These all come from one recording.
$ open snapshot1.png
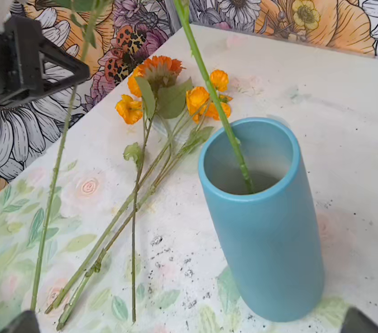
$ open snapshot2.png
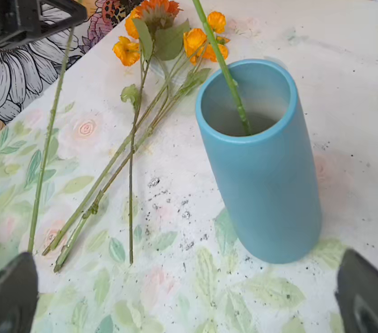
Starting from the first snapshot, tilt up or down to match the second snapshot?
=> down
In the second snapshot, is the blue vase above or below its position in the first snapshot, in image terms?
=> above
